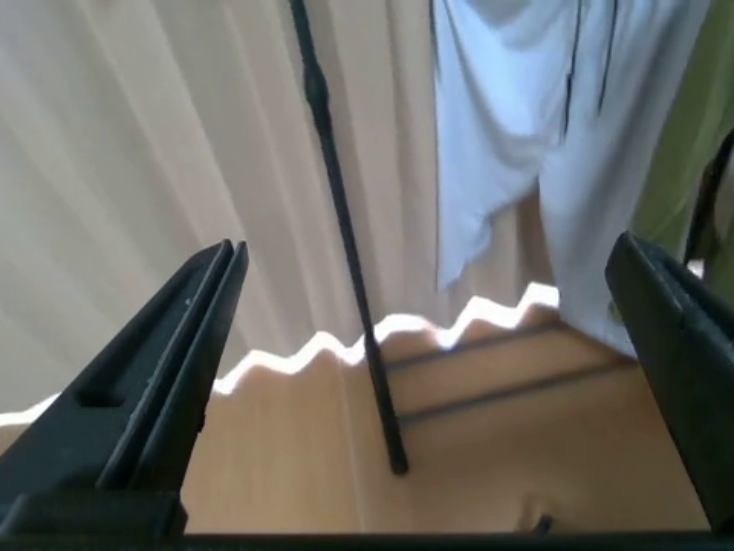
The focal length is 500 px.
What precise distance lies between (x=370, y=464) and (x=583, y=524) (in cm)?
47.3

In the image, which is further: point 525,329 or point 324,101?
point 525,329

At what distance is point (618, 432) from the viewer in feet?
3.683

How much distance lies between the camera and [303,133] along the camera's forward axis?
955mm

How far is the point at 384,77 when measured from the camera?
3.030 feet

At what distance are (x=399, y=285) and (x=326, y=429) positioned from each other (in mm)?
407

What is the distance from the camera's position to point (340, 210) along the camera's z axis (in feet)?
2.827

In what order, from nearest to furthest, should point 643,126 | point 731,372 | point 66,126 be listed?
point 731,372, point 643,126, point 66,126

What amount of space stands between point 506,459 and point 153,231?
3.002ft

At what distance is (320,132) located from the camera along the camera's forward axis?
75.8 cm

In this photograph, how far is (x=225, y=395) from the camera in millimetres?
1380

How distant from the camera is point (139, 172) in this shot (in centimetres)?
97.1

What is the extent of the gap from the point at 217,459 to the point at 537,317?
0.918m

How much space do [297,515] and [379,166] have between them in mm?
794

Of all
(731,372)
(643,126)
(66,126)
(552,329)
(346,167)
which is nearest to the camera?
(731,372)

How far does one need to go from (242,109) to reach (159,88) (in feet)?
0.467

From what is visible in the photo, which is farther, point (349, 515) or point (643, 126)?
point (349, 515)

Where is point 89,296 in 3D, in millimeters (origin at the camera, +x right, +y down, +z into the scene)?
(-619, 46, 1141)

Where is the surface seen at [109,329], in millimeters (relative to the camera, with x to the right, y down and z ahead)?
(-616, 130, 1222)

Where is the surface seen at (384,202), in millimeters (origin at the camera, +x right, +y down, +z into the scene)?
(38, -162, 1122)

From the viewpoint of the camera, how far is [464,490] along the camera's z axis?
1.099 m

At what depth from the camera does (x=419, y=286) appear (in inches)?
50.98
